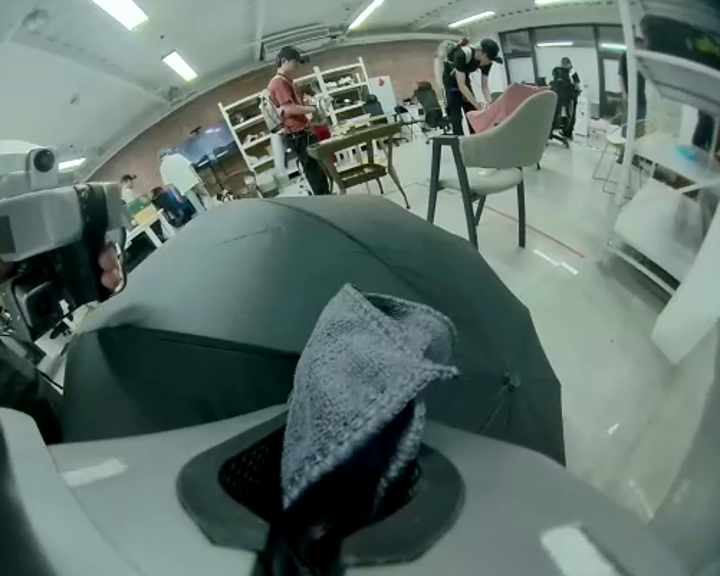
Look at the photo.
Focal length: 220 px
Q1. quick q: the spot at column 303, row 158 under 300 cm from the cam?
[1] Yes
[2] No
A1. [1]

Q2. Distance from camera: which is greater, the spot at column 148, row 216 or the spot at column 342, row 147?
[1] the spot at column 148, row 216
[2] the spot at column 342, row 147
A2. [1]

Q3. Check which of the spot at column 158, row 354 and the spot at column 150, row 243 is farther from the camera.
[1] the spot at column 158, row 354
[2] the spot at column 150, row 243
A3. [2]

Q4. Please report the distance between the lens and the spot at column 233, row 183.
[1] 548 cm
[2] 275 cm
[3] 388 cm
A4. [2]

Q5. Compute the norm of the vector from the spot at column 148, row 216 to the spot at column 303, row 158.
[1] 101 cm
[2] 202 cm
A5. [2]

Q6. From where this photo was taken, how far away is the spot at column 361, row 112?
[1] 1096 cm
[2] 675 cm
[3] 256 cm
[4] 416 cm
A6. [4]

